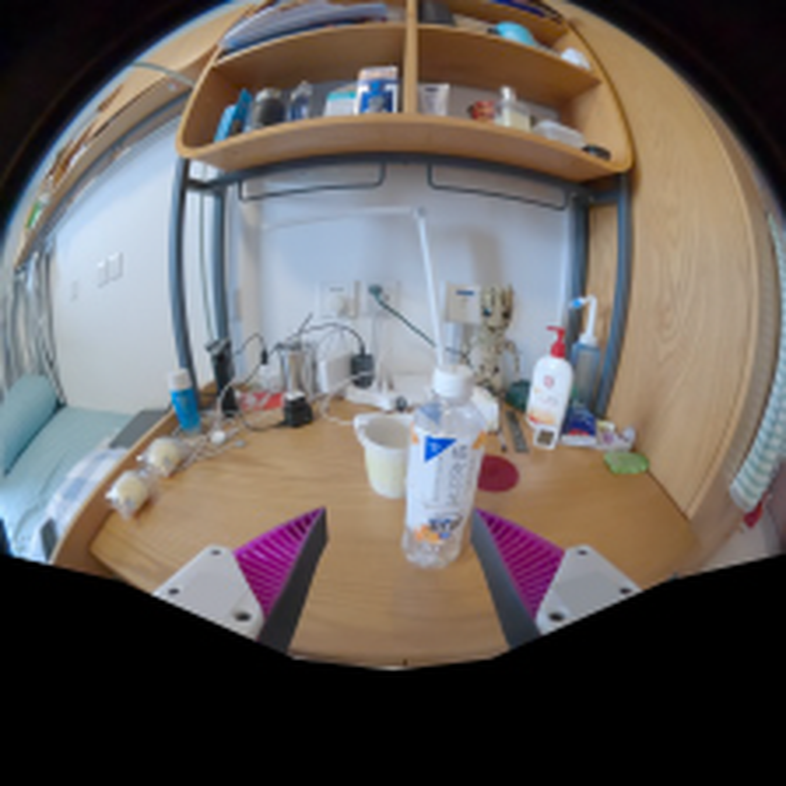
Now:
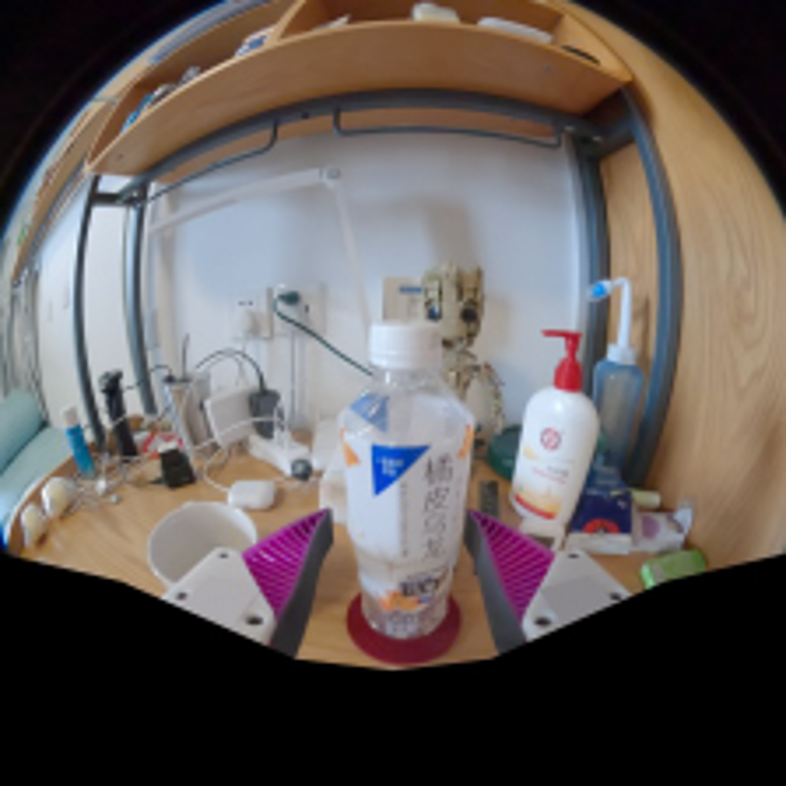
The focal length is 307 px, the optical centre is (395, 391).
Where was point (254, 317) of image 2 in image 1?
[345, 301]
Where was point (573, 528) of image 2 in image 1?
[563, 432]
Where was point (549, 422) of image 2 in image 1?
[547, 372]
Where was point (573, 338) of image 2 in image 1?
[561, 331]
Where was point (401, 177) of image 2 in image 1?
[455, 210]
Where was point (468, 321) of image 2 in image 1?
[505, 317]
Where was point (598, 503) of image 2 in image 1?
[576, 423]
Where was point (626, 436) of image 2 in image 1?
[591, 387]
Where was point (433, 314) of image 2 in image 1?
[487, 312]
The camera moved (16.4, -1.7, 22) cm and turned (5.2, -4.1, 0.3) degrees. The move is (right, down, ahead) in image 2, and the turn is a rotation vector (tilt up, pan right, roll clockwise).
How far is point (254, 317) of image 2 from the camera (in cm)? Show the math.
Match in image 1: (345, 301)
Lens distortion: too large to triangulate
Estimated depth: about 45.5 cm
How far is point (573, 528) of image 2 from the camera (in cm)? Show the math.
Match in image 1: (563, 432)
Lens distortion: too large to triangulate
Estimated depth: about 24.1 cm
